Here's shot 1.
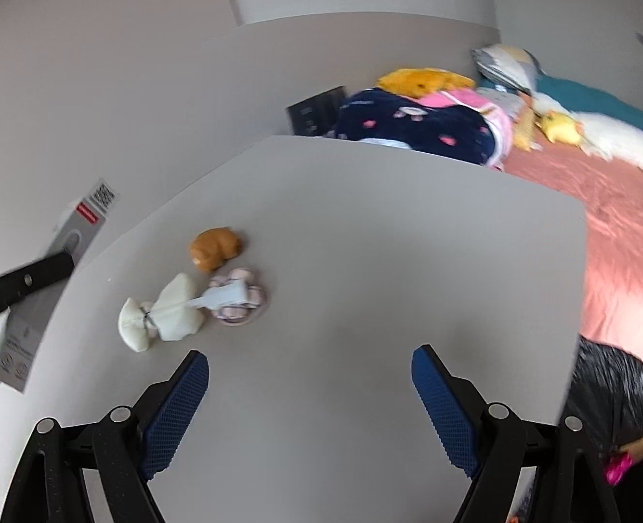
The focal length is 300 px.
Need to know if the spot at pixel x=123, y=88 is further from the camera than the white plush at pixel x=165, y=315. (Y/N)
Y

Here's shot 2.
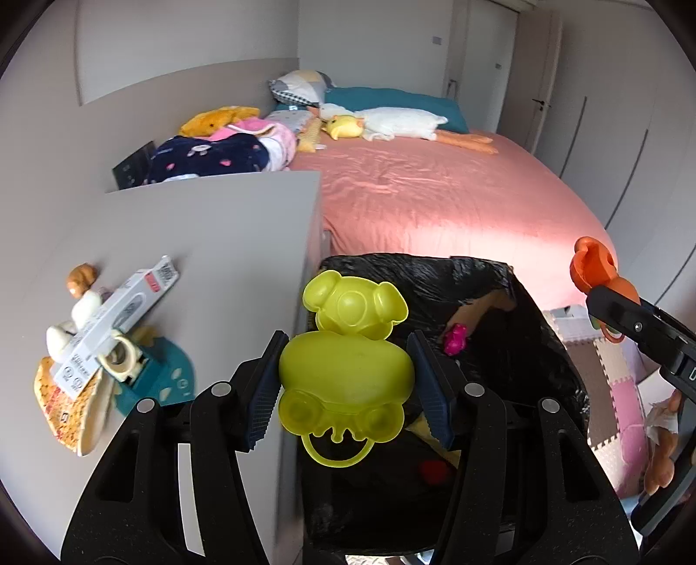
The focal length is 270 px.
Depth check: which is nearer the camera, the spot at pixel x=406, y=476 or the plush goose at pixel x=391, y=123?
spot at pixel x=406, y=476

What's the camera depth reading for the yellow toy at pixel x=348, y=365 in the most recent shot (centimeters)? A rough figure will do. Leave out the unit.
9

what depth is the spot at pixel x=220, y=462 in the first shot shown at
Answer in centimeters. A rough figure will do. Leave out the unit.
13

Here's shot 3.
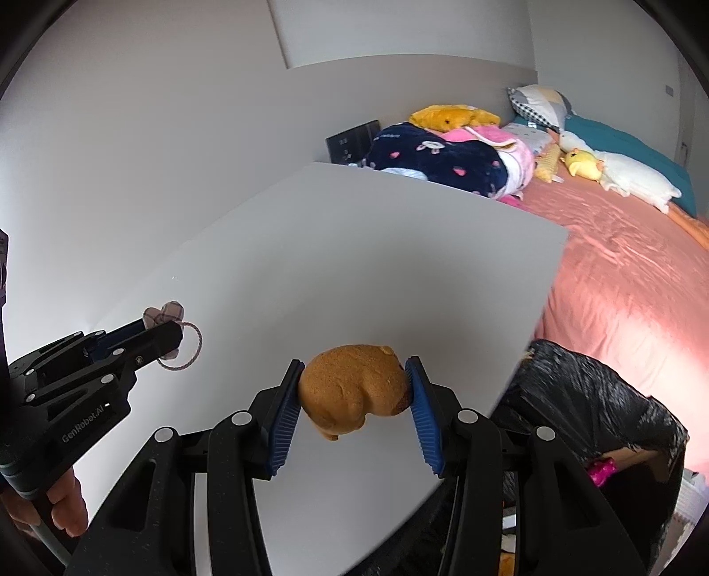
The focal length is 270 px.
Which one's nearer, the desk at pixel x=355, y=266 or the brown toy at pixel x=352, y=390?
brown toy

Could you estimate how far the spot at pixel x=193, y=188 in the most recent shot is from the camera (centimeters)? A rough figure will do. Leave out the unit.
38

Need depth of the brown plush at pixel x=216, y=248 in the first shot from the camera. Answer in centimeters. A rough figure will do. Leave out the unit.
24

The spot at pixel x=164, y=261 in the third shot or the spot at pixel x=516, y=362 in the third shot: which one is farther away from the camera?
spot at pixel x=164, y=261 in the third shot

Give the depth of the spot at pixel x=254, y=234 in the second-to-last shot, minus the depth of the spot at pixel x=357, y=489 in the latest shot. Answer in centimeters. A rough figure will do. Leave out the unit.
14

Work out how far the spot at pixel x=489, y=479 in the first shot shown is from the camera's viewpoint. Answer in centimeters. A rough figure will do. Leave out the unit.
5

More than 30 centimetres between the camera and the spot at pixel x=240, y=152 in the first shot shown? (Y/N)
Y

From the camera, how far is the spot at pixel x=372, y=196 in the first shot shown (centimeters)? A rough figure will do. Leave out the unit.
28

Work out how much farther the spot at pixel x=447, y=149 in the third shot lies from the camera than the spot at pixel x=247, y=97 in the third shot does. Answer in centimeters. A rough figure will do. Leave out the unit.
9

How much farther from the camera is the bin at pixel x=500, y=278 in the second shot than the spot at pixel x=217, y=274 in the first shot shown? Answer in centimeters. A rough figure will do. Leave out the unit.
13

